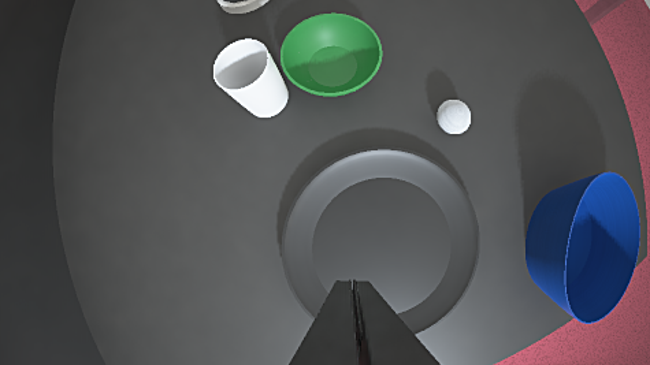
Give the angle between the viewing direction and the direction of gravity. 6 deg.
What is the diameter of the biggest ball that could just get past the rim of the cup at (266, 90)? 54 mm.
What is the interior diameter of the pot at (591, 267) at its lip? 177 mm.
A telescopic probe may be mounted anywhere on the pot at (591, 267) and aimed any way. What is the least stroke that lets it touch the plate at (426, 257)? 78 mm.
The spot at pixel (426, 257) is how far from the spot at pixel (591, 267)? 287 mm.
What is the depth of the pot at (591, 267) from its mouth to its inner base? 90 mm.
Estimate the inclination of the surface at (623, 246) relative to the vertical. 8 deg.
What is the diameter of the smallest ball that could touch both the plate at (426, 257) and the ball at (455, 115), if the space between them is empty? 38 mm.
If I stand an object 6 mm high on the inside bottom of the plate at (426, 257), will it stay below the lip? Yes.
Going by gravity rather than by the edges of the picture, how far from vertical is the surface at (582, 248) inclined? 89 deg.
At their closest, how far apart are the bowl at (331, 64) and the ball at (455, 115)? 80 mm.
